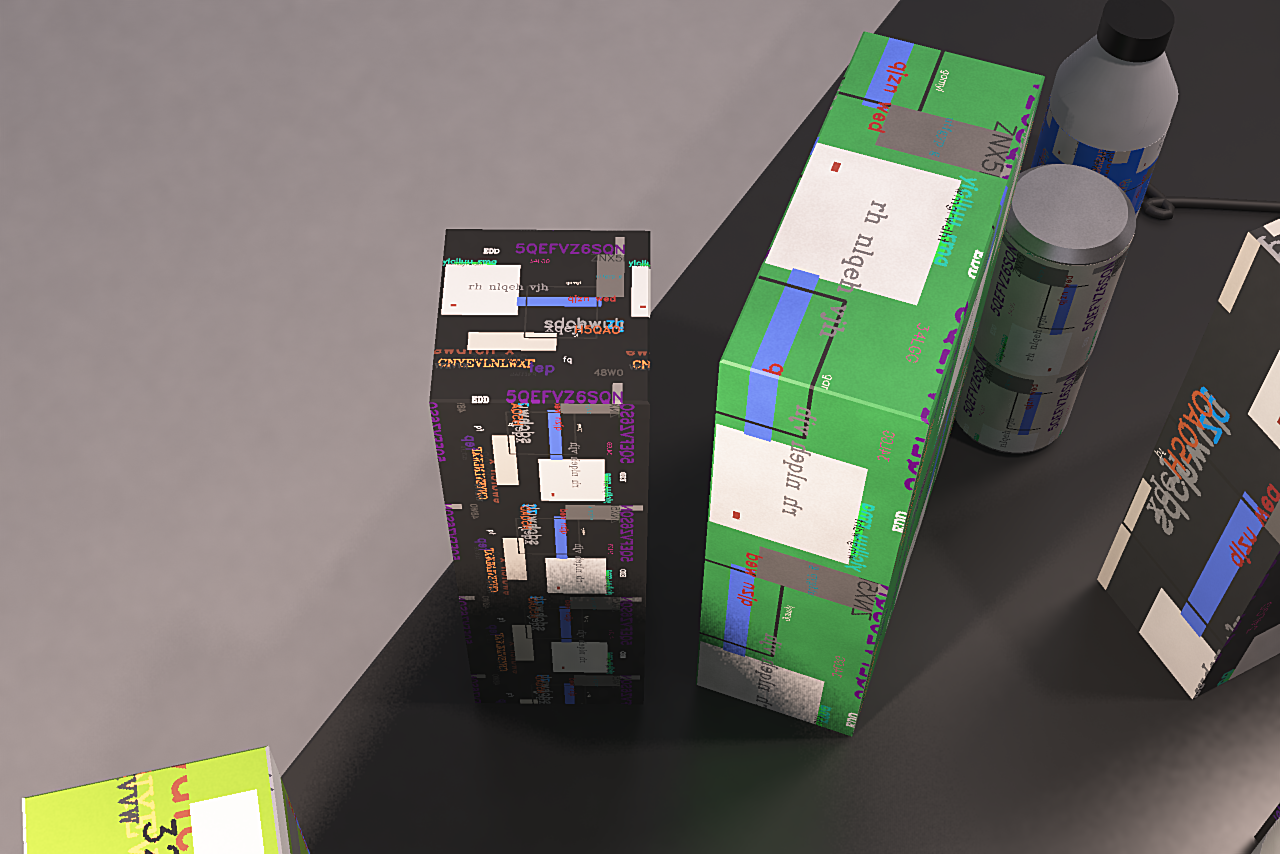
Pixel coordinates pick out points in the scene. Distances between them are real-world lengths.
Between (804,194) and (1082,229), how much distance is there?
0.152 meters

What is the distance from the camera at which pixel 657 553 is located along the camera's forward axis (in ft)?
2.393

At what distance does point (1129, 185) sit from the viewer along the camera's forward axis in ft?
2.561

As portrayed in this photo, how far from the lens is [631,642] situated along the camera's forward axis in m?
0.646

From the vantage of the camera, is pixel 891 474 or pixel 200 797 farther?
pixel 891 474

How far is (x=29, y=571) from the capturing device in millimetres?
1503

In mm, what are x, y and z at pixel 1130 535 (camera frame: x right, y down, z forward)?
(196, 43, 685)

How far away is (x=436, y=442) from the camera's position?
1.774 ft

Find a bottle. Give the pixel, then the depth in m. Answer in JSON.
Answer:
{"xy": [1114, 98], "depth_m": 0.745}

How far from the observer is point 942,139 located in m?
0.577

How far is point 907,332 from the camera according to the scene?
52.8cm

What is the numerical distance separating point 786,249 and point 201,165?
4.466 ft

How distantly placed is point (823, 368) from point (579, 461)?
8.5 cm

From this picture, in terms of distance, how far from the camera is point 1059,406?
2.409 feet

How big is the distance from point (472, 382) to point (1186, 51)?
1.808 ft

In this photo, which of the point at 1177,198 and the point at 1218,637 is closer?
the point at 1218,637

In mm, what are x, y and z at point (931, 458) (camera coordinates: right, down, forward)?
(106, 11, 621)

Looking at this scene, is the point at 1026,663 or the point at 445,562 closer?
the point at 1026,663

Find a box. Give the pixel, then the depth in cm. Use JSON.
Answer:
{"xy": [853, 373], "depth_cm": 51.8}
